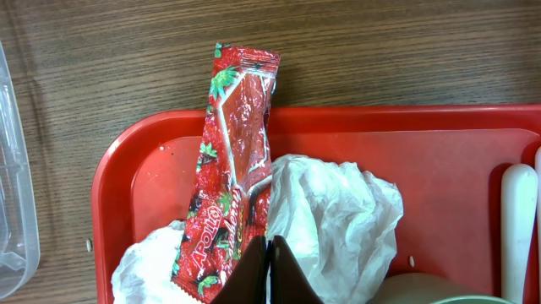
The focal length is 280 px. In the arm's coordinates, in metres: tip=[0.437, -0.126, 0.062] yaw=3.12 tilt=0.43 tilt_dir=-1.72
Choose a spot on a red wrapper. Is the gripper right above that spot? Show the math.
Red wrapper: at (226, 220)
Where the gripper would land: (264, 224)
Error right in the image ≈ -0.018 m
Error up in the image ≈ 0.000 m
Image right, in the arm's axes = (cos(yaw), sin(yaw)) = (cos(3.12), sin(3.12)) = (-1.000, 0.022)
Image up, in the arm's axes = (-sin(yaw), cos(yaw)) = (-0.022, -1.000)
Move = error right * image right + error up * image up = -0.018 * (-1.000, 0.022) + 0.000 * (-0.022, -1.000) = (0.018, 0.000) m
New position = tip + move = (0.437, -0.126) + (0.018, 0.000) = (0.455, -0.126) m
Length of the move = sqrt(0.018^2 + 0.000^2) = 0.018 m
Lined up (within 0.02 m)? 0.018 < 0.02, so yes
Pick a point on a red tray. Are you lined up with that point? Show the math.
Red tray: at (442, 150)
Where the gripper would land: (264, 224)
Error right in the image ≈ 0.112 m
Error up in the image ≈ 0.033 m
Image right, in the arm's axes = (cos(yaw), sin(yaw)) = (cos(3.12), sin(3.12)) = (-1.000, 0.022)
Image up, in the arm's axes = (-sin(yaw), cos(yaw)) = (-0.022, -1.000)
Move = error right * image right + error up * image up = 0.112 * (-1.000, 0.022) + 0.033 * (-0.022, -1.000) = (-0.113, -0.031) m
New position = tip + move = (0.437, -0.126) + (-0.113, -0.031) = (0.324, -0.157) m
Length of the move = sqrt((-0.113)^2 + (-0.031)^2) = 0.117 m
Lined up (within 0.02 m)? 0.117 >= 0.02, so no
